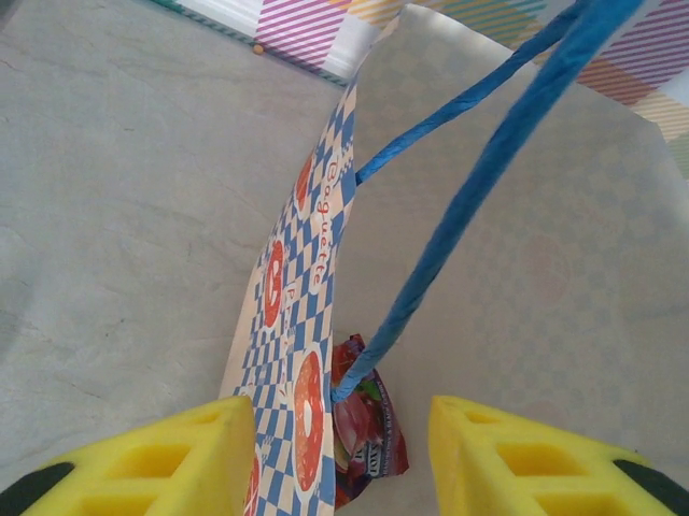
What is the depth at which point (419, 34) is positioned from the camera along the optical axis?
189 millimetres

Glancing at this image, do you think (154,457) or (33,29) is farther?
(33,29)

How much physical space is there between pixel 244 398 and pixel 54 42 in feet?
1.57

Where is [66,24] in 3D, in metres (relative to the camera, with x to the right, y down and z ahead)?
(-0.273, -0.236, 0.419)

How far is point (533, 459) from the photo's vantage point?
0.232 feet

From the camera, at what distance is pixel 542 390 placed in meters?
0.29

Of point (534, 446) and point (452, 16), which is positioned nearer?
point (534, 446)

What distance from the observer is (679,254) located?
0.22 m

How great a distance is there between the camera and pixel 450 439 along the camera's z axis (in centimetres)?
7.5

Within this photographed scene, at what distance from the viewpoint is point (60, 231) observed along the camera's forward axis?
0.36 meters

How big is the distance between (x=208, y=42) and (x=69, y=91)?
0.523 feet

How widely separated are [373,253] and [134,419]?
27.4 centimetres

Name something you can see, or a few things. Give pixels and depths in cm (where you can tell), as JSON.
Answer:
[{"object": "desk", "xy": [120, 194], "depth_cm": 38.5}, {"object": "paper bag", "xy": [289, 356]}]

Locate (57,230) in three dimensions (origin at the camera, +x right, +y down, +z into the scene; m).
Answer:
(-0.239, -0.025, 0.356)

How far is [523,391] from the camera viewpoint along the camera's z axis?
302mm

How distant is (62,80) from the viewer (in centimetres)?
39.9

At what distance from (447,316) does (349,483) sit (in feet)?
0.65

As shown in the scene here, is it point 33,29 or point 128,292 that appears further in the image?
point 33,29
